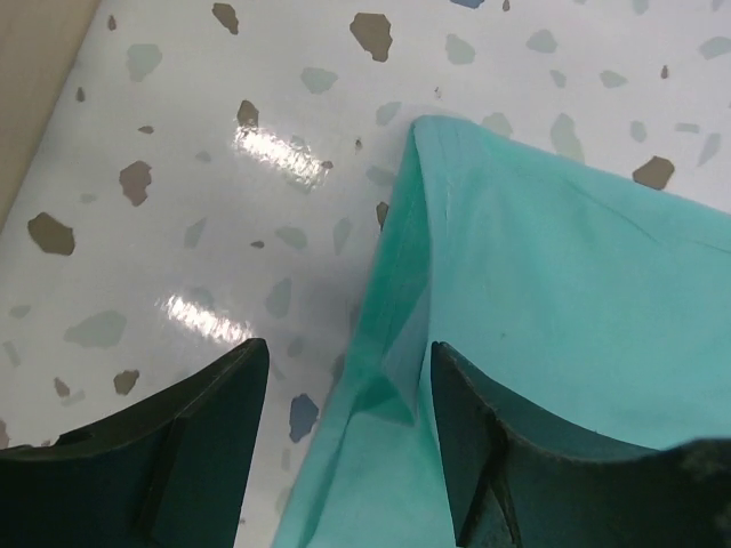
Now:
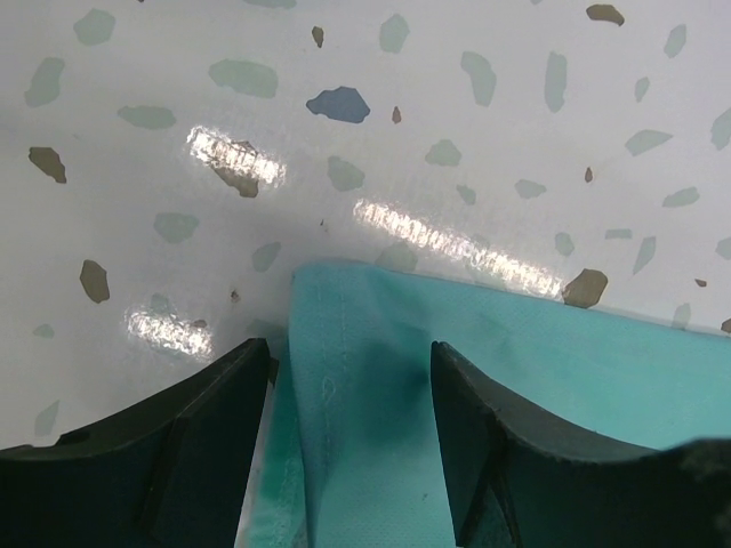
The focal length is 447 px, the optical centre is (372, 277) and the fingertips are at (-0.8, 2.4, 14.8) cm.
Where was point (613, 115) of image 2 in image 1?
[691, 21]
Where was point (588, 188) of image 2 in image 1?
[663, 84]
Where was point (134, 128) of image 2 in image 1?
out of view
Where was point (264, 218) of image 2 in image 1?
[390, 80]
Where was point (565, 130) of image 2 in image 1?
[647, 30]
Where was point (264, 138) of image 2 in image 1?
[397, 13]
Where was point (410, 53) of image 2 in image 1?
out of view
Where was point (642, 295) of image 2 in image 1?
[705, 185]
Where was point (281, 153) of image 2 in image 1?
[409, 26]
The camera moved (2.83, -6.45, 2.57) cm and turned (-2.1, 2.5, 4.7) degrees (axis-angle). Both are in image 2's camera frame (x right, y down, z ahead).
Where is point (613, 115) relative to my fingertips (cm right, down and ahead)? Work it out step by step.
Match in image 1: (691, 21)
Lens distortion: small
Without the rotation = (691, 21) rotated by (2.1, -2.5, -4.7) degrees = (647, -18)
Parallax in y = -18 - 115 = -133 px
Pixels from centre = -18 - 277 = -295 px
Depth = (focal length * move down - pixels from centre * move ahead) / parallax = (447 * (-6.45) - (-295) * 2.57) / (-133) = (-2883.15 - (-758.15)) / (-133) = -2125 / (-133) = 16.0 cm
Right of the camera = (x - centre x) * depth / focal length = (613 - 372) * 16.0 / 447 = 8.6 cm
Down from the camera = (y - centre y) * depth / focal length = (115 - 277) * 16.0 / 447 = -5.8 cm
From the fingertips = (right, down, depth) - fingertips = (8.6, -5.8, 16.0) - (-0.8, 2.4, 14.8) = (9.4, -8.2, 1.2) cm
Between the fingers? no
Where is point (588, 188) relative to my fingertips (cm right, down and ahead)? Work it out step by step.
Match in image 1: (663, 84)
Lens distortion: small
Without the rotation = (663, 84) rotated by (2.1, -2.5, -4.7) degrees = (624, 47)
Parallax in y = 47 - 188 = -141 px
Pixels from centre = 47 - 277 = -230 px
Depth = (focal length * move down - pixels from centre * move ahead) / parallax = (447 * (-6.45) - (-230) * 2.57) / (-141) = (-2883.15 - (-591.1)) / (-141) = -2292.05 / (-141) = 16.3 cm
Right of the camera = (x - centre x) * depth / focal length = (588 - 372) * 16.3 / 447 = 7.9 cm
Down from the camera = (y - centre y) * depth / focal length = (188 - 277) * 16.3 / 447 = -3.2 cm
From the fingertips = (right, down, depth) - fingertips = (7.9, -3.2, 16.3) - (-0.8, 2.4, 14.8) = (8.7, -5.6, 1.5) cm
Between the fingers? no
